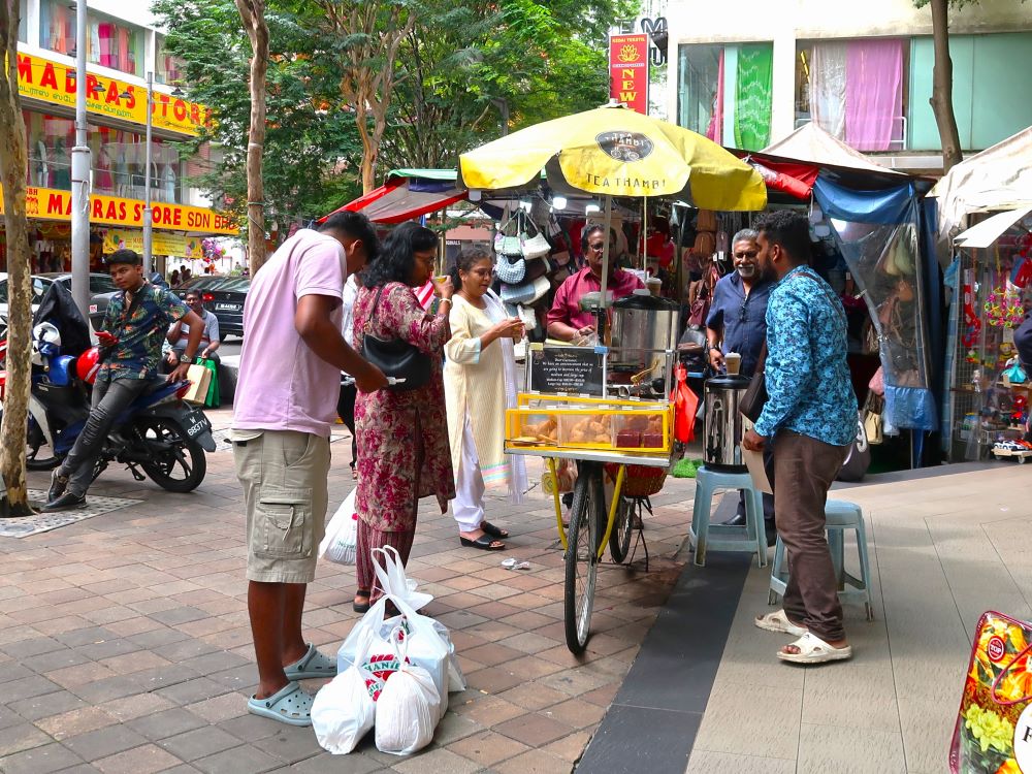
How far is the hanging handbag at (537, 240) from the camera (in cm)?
893.8
